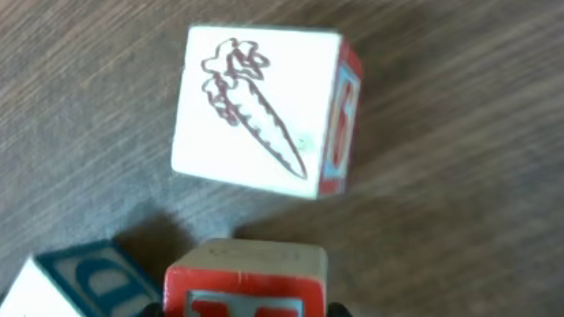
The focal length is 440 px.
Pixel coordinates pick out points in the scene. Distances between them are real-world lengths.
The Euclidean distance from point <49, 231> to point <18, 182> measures 20 mm.
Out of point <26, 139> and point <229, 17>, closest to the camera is point <229, 17>.
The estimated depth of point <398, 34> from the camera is 102 mm.
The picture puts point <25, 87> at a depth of 134 mm.
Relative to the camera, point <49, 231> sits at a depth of 132 mm.
